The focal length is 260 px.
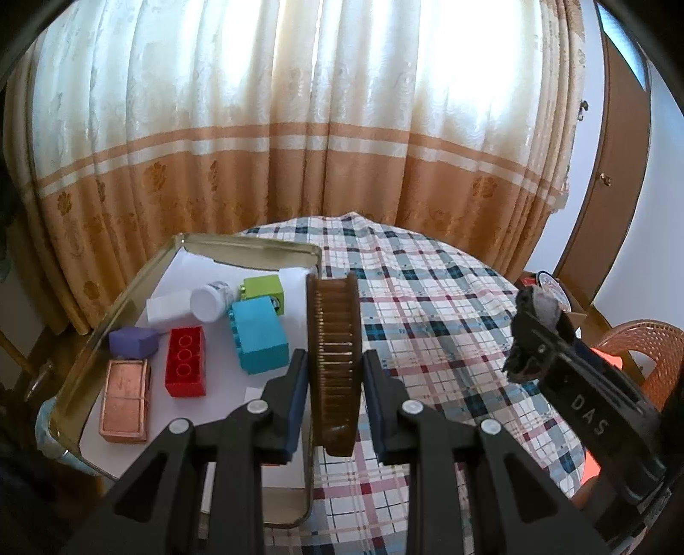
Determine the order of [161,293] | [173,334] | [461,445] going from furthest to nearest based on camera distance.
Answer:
[161,293]
[173,334]
[461,445]

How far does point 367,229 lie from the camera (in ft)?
1.445

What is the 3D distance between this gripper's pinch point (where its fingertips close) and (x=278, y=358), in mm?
96

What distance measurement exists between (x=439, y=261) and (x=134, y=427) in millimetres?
447

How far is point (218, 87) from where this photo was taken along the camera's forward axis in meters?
0.414

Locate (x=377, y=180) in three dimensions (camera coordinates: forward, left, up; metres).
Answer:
(0.572, -0.101, 0.263)

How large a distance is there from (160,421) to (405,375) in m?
0.224

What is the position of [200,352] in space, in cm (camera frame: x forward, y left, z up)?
(19.1, 11.1, -5.0)

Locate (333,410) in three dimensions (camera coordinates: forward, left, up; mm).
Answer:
(103, 1, -50)

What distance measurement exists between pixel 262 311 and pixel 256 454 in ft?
0.577

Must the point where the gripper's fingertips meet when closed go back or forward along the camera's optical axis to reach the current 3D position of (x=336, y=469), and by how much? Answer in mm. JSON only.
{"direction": "forward", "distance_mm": 32}

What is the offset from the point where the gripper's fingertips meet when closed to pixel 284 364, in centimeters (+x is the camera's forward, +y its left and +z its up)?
(8.9, 4.3, -2.8)

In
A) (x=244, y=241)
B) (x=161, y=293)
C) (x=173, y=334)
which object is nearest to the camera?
(x=173, y=334)

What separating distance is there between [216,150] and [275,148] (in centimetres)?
14.0

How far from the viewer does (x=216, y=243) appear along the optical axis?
308 millimetres

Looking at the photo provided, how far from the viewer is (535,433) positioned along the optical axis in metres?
0.173

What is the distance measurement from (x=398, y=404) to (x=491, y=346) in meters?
0.258

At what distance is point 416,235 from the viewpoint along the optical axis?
18.39 inches

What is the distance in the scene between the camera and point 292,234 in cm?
41.0

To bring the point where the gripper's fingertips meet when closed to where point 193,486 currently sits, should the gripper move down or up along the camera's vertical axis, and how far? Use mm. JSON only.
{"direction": "down", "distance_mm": 19}

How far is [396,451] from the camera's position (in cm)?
6.4

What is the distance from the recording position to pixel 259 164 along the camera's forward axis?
532mm

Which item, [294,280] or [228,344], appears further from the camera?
[294,280]

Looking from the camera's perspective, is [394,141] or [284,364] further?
[394,141]

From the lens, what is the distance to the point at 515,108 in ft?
1.566

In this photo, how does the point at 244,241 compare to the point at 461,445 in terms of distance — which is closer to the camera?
the point at 461,445

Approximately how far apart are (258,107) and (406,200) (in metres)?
0.432
